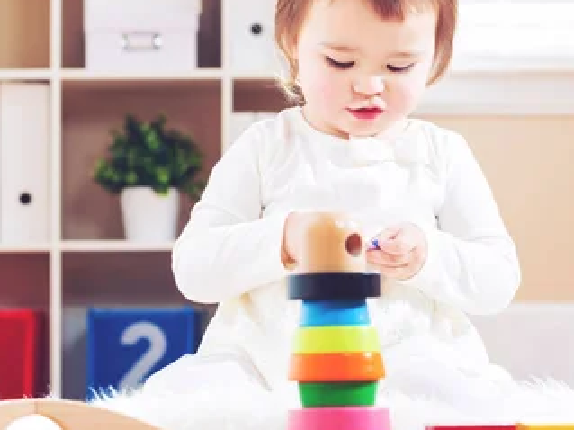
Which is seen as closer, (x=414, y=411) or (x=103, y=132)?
(x=414, y=411)

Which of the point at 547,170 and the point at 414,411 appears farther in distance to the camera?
the point at 547,170

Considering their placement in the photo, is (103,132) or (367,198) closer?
(367,198)

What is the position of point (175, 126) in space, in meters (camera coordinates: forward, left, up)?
(3.39, 0.23, 0.19)

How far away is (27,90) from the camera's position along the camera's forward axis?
316cm

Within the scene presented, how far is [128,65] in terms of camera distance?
3161mm

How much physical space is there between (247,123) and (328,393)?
2115mm

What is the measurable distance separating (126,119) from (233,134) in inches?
9.5

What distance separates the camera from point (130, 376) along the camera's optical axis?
120 inches

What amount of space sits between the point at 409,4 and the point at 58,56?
5.35ft

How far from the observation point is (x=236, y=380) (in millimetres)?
1670

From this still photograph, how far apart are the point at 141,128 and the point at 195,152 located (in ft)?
0.38

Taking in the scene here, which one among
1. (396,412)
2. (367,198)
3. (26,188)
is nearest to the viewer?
(396,412)

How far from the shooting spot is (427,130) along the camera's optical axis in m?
1.90

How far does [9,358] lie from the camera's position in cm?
313

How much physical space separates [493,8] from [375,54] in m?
1.75

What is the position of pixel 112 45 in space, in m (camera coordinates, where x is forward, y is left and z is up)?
(3.17, 0.34, 0.33)

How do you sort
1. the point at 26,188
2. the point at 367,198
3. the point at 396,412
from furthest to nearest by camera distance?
the point at 26,188 → the point at 367,198 → the point at 396,412

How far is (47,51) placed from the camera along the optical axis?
133 inches

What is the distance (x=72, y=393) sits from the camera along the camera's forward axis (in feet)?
10.8

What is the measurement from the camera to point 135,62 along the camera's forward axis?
10.4 ft

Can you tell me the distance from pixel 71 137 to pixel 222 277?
5.71 feet

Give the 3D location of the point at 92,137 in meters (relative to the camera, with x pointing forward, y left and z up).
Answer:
(3.38, 0.41, 0.16)
